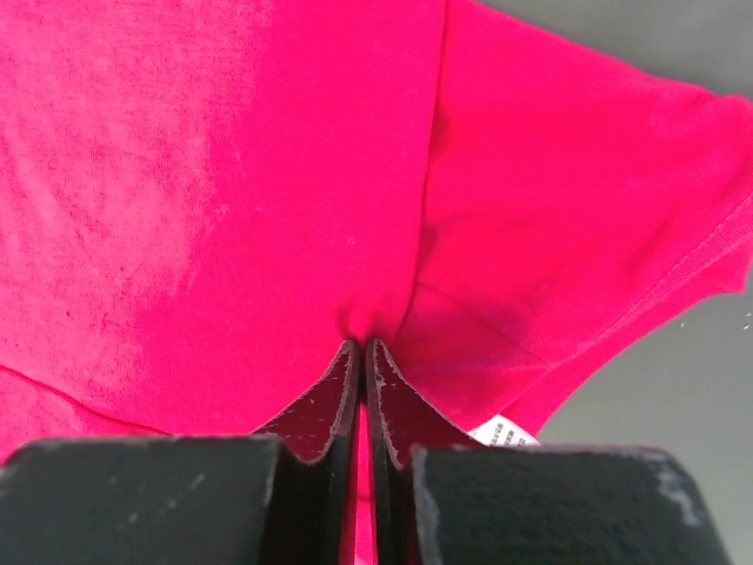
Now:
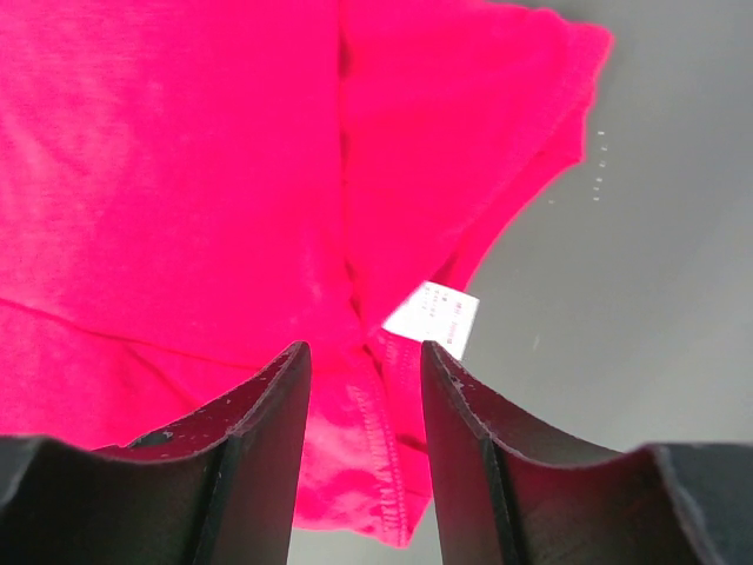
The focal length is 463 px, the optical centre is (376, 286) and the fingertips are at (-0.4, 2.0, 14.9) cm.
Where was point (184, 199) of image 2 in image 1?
[217, 279]
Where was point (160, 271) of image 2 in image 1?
[180, 355]
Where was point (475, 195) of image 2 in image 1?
[585, 330]
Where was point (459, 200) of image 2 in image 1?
[560, 332]
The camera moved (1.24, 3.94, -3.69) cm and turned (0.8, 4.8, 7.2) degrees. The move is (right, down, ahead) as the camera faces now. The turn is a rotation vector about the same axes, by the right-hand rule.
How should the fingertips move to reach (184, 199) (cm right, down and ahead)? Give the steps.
Match in image 1: (217, 279)
Lens distortion: small
With the camera's turn undone = (217, 279) rotated by (-0.8, -4.8, -7.2) degrees = (173, 308)
Shift in y = 308 − 199 = 109 px
Pixels from centre = 308 − 286 = 22 px
Depth = (focal length × move down − pixels from centre × move ahead) ÷ shift = (463 × 3.94 − 22 × (-3.69)) ÷ 109 = (1824.22 − (-81.18)) ÷ 109 = 1905.4 ÷ 109 = 17.5 cm
Right of the camera = (x − centre x) × depth ÷ focal length = (184 − 376) × 17.5 ÷ 463 = -7.3 cm
Down from the camera = (y − centre y) × depth ÷ focal length = (199 − 286) × 17.5 ÷ 463 = -3.3 cm
Offset = (right, down, depth) − fingertips = (-7.3, -3.3, 17.5) − (-0.4, 2.0, 14.9) = (-6.9, -5.3, 2.6) cm
Is that point where the fingertips would close? no
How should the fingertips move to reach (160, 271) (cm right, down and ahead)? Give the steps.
Match in image 1: (180, 355)
Lens distortion: small
With the camera's turn undone = (180, 355) rotated by (-0.8, -4.8, -7.2) degrees = (143, 392)
Shift in y = 392 − 271 = 121 px
Pixels from centre = 392 − 286 = 106 px
Depth = (focal length × move down − pixels from centre × move ahead) ÷ shift = (463 × 3.94 − 106 × (-3.69)) ÷ 121 = (1824.22 − (-391.14)) ÷ 121 = 2215.36 ÷ 121 = 18.3 cm
Right of the camera = (x − centre x) × depth ÷ focal length = (160 − 376) × 18.3 ÷ 463 = -8.5 cm
Down from the camera = (y − centre y) × depth ÷ focal length = (271 − 286) × 18.3 ÷ 463 = -0.6 cm
Offset = (right, down, depth) − fingertips = (-8.5, -0.6, 18.3) − (-0.4, 2.0, 14.9) = (-8.1, -2.6, 3.4) cm
Is that point where the fingertips would close? no
